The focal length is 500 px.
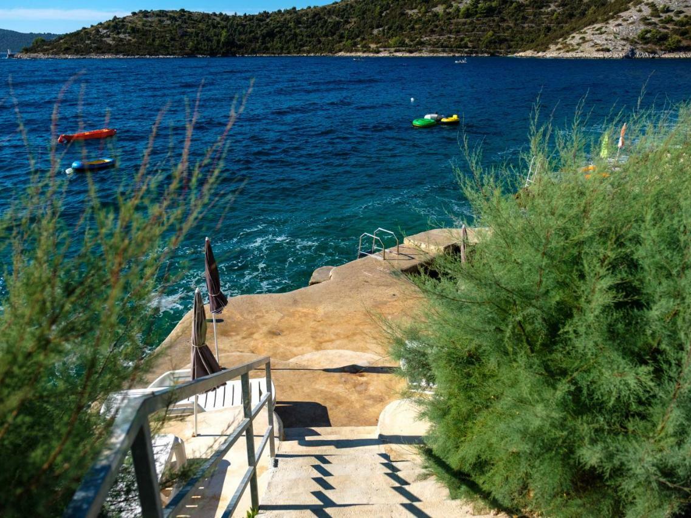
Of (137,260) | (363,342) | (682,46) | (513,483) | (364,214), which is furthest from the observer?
(682,46)

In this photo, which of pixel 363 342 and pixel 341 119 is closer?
pixel 363 342

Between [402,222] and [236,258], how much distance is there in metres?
6.67

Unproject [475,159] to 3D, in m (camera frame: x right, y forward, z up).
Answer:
(1.41, 5.49, 1.08)

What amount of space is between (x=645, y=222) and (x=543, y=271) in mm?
736

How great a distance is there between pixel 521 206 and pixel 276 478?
3.16 meters

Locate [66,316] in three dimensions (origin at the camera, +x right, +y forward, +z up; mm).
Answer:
(-967, 1711, -198)

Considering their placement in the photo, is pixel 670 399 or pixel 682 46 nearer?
pixel 670 399

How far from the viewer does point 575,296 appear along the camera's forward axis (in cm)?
367

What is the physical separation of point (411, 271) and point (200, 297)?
6517mm

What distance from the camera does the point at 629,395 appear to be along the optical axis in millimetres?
3211

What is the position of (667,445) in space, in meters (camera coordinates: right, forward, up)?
(1.83, 2.91, -1.06)

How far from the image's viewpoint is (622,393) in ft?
10.3

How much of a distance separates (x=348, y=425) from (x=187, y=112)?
5455 millimetres

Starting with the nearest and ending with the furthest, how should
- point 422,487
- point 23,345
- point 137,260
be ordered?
point 23,345
point 137,260
point 422,487

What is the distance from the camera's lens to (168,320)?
42.9 feet

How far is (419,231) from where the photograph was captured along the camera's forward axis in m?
18.6

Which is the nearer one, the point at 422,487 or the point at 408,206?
the point at 422,487

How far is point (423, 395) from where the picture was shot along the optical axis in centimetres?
497

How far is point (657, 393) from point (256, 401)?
4655mm

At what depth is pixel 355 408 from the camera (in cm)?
746

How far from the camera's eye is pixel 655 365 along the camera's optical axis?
331 cm

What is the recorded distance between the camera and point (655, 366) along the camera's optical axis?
10.9 feet
